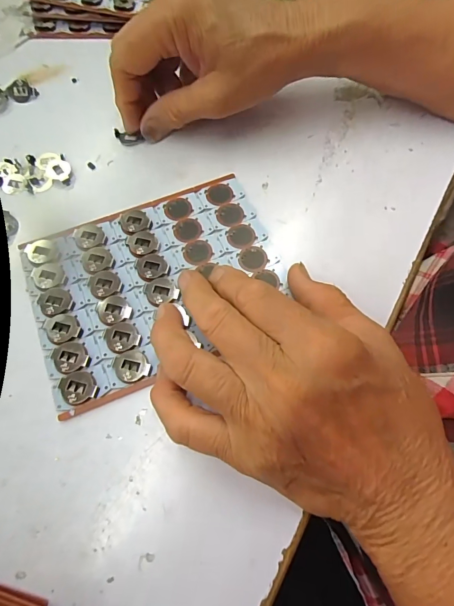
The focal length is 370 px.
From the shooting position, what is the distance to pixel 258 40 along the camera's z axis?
0.699 feet

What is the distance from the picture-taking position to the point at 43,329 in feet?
0.691

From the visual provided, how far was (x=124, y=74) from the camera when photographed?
233 millimetres

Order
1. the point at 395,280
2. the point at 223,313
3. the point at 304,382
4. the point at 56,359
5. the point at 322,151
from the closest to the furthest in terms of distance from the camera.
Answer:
the point at 304,382
the point at 223,313
the point at 56,359
the point at 395,280
the point at 322,151

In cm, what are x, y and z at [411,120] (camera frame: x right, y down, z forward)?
(14.0, -13.8, 27.7)

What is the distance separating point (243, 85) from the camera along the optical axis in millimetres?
228

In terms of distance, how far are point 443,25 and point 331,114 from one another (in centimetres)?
8.2

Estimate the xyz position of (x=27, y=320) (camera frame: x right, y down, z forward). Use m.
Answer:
(-0.118, 0.010, 0.215)

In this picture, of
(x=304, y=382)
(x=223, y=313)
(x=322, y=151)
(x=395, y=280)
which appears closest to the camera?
(x=304, y=382)

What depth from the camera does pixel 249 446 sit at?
158 millimetres

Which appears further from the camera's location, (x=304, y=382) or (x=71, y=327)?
(x=71, y=327)

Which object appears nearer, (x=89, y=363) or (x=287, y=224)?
(x=89, y=363)

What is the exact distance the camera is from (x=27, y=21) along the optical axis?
0.318 m

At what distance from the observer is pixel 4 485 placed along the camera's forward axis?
18.4 cm

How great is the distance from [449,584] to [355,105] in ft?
0.982

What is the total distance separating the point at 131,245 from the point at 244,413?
131 millimetres

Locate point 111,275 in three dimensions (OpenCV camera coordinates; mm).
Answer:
(-71, -17, 223)

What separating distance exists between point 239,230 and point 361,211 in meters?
0.084

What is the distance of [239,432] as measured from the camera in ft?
0.522

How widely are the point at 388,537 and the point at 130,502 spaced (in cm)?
11.9

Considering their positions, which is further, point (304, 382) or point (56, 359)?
point (56, 359)

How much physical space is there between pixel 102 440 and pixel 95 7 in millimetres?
345

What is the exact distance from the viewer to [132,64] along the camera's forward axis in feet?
0.748
